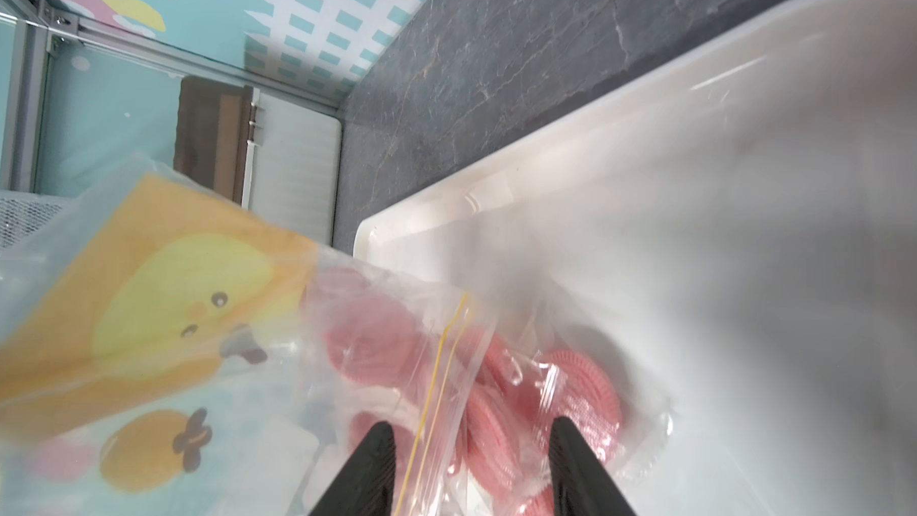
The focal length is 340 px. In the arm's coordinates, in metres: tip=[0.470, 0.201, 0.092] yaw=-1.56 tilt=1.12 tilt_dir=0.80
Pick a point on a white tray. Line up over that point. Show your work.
White tray: pixel (736, 206)
Where the gripper would land: (606, 419)
Error right in the image ≈ 0.049 m
Error up in the image ≈ 0.066 m
Image right, in the arm's axes = (cos(yaw), sin(yaw)) = (cos(-1.56), sin(-1.56)) = (0.011, -1.000)
Image up, in the arm's axes = (-sin(yaw), cos(yaw)) = (1.000, 0.011)
Move = error right × image right + error up × image up = 0.049 × (0.011, -1.000) + 0.066 × (1.000, 0.011) = (0.067, -0.048) m
Goal = tip + move = (0.470, 0.201) + (0.067, -0.048) = (0.537, 0.153) m
Distance to move = √(0.067² + (-0.048)²) = 0.082 m
Lined up before the move (within 0.02 m)? 0.082 ≥ 0.02, so no
